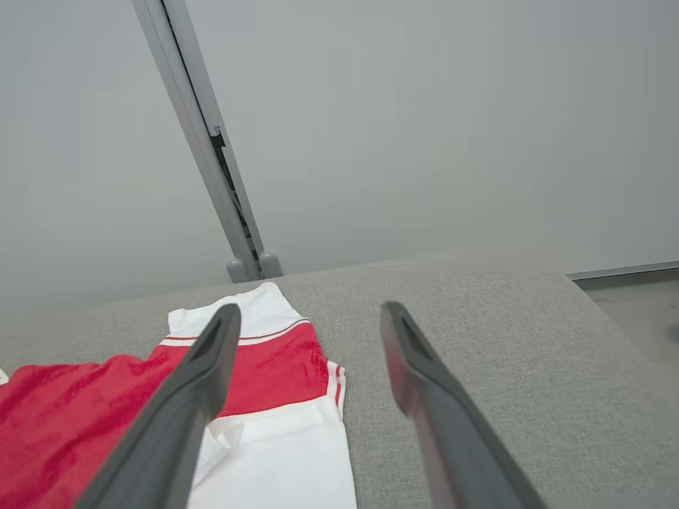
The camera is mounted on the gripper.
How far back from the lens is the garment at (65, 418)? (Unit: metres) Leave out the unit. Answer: 0.270
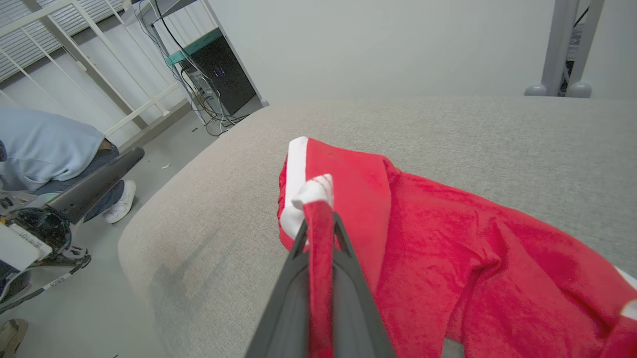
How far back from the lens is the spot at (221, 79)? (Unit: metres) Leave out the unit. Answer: 1.612
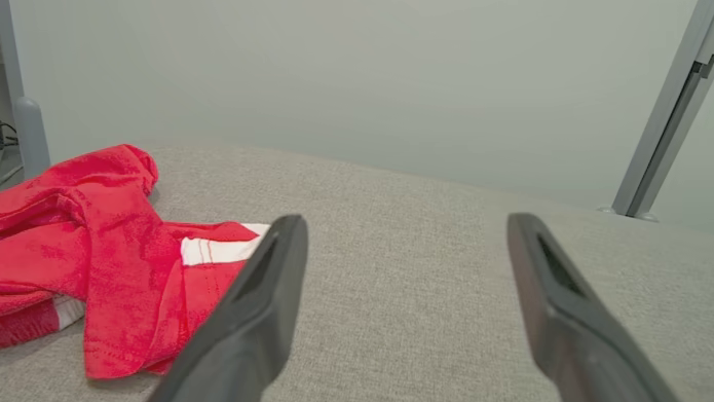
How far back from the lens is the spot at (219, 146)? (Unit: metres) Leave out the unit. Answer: 0.522
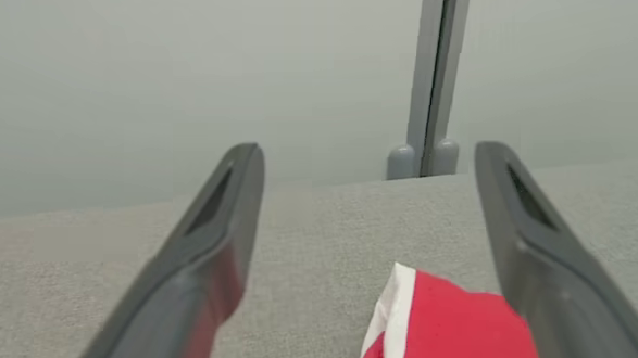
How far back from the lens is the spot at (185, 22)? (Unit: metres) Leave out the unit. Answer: 0.613
